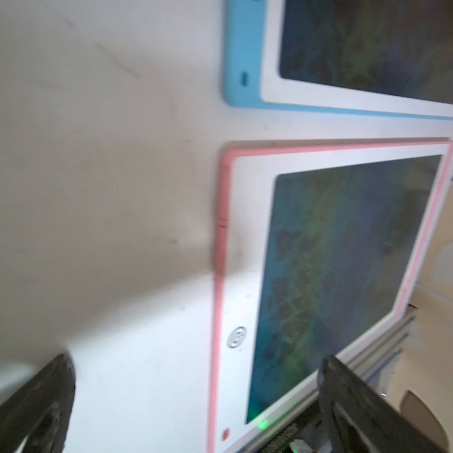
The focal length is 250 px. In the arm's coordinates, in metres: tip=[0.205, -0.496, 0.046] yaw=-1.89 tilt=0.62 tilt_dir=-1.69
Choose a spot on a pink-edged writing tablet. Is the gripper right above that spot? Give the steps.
Pink-edged writing tablet: at (344, 275)
Spot straight below the gripper: (163, 325)
Error right in the image ≈ 0.147 m
Error up in the image ≈ -0.020 m, after correcting for the viewing angle (in raw pixels, the point is above the landing spot)
Image right, in the arm's axes = (cos(yaw), sin(yaw)) = (cos(-1.89), sin(-1.89)) = (-0.314, -0.949)
Image up, in the arm's axes = (-sin(yaw), cos(yaw)) = (0.949, -0.314)
Move = error right × image right + error up × image up = 0.147 × (-0.314, -0.949) + (-0.020) × (0.949, -0.314) = (-0.065, -0.133) m
Goal = tip + move = (0.205, -0.496) + (-0.065, -0.133) = (0.140, -0.629) m
Distance to move = √((-0.065)² + (-0.133)²) = 0.148 m
Lined up (within 0.02 m)? 0.148 ≥ 0.02, so no
